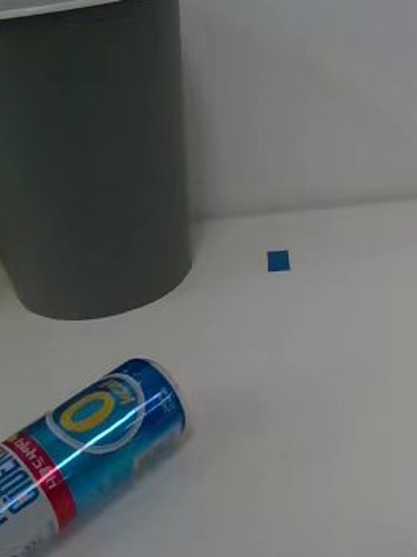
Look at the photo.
Input: In this picture, how far from the camera is the can seen at [80, 468]?
Output: Around 30.4 cm
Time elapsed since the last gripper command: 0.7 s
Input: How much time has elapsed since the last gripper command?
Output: 0.7 s
Input: Please estimate how far the can seen at [80, 468] lies from the gray bin seen at [64, 167].
Output: Around 21.1 cm
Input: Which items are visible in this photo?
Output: A dark grey bin, a blue can with a red band and a small blue square are visible.
Input: How far away does the gray bin seen at [64, 167] sit from the point where this was shot?
Output: Around 42.7 cm
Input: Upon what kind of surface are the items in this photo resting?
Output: The items are resting on a plain, pale surface that meets a light-coloured wall.
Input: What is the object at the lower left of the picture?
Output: A blue drink can lying on its side.
